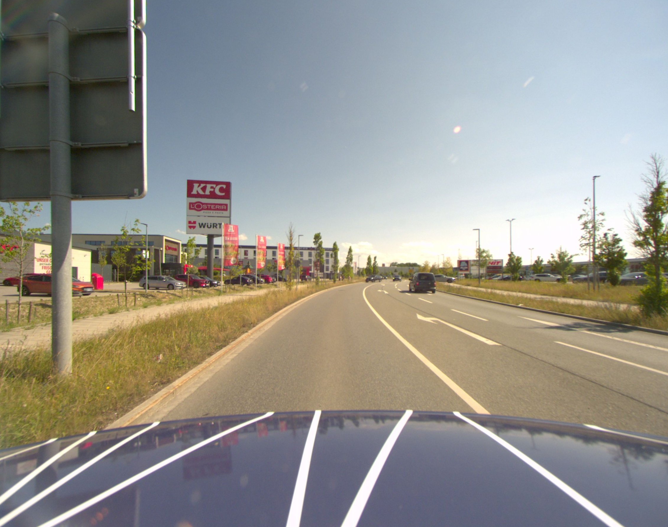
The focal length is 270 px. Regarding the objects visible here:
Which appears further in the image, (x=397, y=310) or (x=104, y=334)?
(x=397, y=310)

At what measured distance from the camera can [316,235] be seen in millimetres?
30797

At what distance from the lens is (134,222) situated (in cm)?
1466

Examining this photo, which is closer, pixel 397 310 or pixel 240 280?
pixel 397 310

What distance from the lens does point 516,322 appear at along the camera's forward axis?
9.97m

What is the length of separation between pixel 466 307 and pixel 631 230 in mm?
6460

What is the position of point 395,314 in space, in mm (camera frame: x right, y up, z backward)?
(2518, -2136, -11312)

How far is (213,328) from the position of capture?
6851 millimetres

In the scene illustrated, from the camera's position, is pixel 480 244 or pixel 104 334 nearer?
pixel 104 334

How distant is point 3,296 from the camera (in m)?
16.5

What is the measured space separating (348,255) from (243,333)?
45050 millimetres

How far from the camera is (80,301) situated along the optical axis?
1559cm

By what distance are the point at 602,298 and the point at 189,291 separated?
31.8m

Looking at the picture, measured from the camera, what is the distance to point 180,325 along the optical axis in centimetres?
719

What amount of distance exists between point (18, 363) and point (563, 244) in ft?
134

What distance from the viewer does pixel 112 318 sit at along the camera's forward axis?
29.5 ft

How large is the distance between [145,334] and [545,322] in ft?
41.9

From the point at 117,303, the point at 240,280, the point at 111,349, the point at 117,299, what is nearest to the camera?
the point at 111,349

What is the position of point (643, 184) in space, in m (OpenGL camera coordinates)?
(10.17, 2.57, -9.71)

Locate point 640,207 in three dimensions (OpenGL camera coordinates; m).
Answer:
(10.17, 1.86, -9.78)

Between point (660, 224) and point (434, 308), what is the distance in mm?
7779

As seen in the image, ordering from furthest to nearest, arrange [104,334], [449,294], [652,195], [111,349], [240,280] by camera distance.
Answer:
1. [240,280]
2. [449,294]
3. [652,195]
4. [104,334]
5. [111,349]

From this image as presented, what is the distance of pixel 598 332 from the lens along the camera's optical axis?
8.54 m
